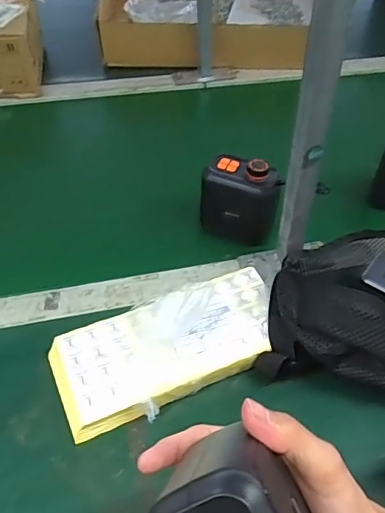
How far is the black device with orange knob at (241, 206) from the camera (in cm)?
57.8
